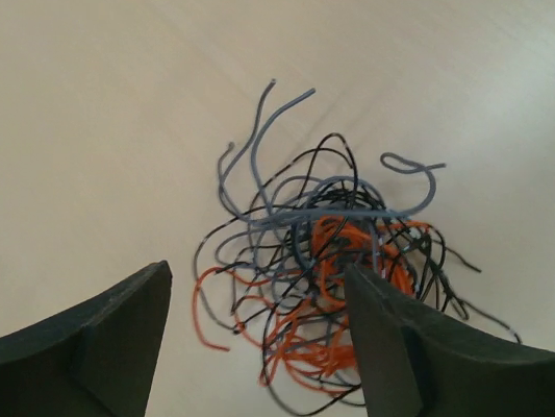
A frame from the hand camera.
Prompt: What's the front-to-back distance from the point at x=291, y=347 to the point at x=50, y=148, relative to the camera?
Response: 6.3 centimeters

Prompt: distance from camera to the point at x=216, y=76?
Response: 23.9 centimeters

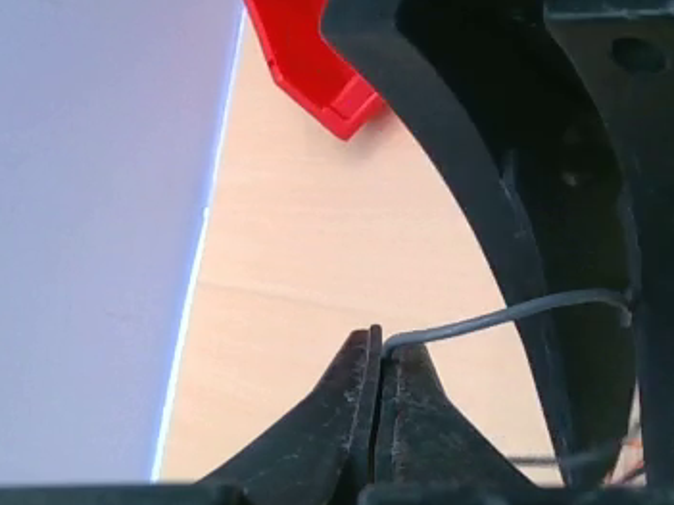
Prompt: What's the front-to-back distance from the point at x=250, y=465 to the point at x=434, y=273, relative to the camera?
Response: 43.2 centimeters

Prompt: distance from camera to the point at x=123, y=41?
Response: 67.0 centimeters

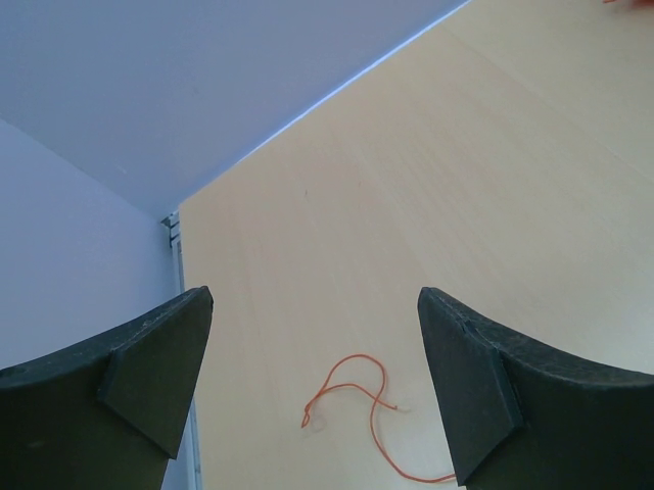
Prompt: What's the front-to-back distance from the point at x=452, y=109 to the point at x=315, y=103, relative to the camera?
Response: 14.7 centimeters

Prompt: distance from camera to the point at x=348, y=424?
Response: 36.0 centimeters

